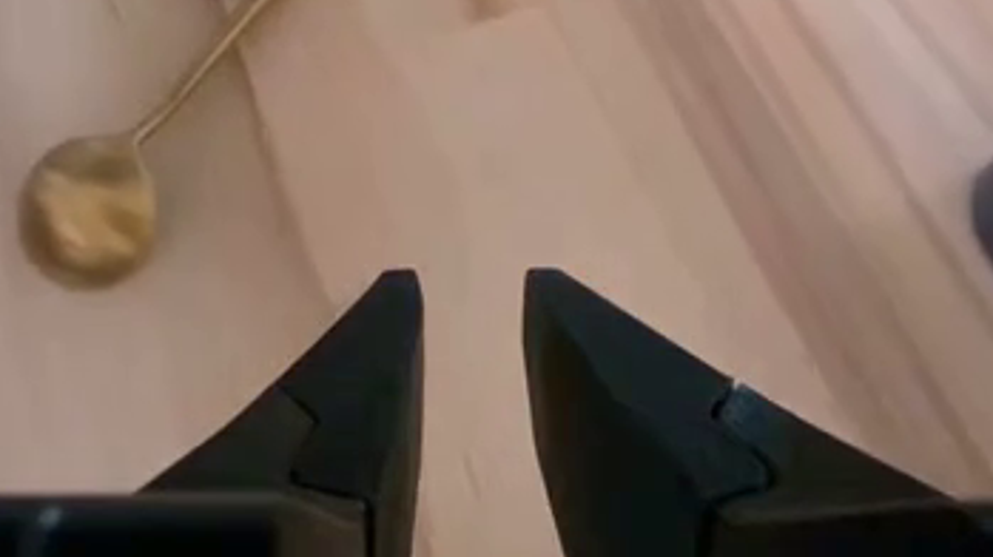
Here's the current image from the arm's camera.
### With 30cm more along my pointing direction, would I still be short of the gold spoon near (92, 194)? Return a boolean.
False

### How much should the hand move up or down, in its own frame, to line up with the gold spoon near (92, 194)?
4.3cm down

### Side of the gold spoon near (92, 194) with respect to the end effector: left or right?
left

